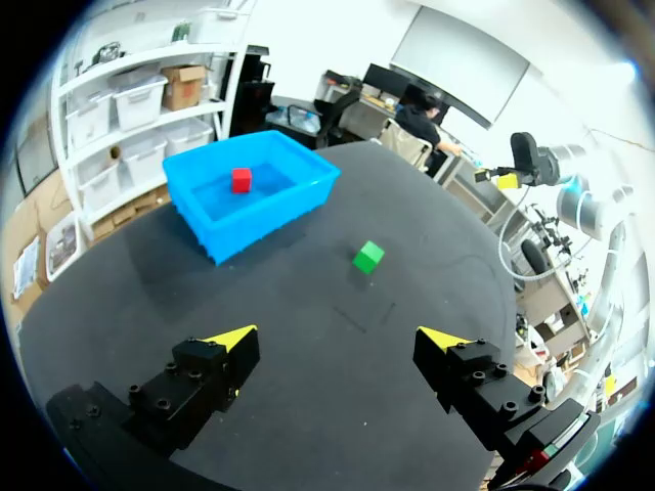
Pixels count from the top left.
Tell which is farther away: the box near [267, 211] or the red cube near [241, 179].
The red cube.
Is the gap between the camera and the point at [274, 271] smaller than 5.9 in? True or false?
False.
Depth reading at the point at [246, 260]? Report lengths in inches.
9.9 in.
Tell me: the point at [235, 253] or the point at [492, 305], which is nearer the camera?
The point at [235, 253].
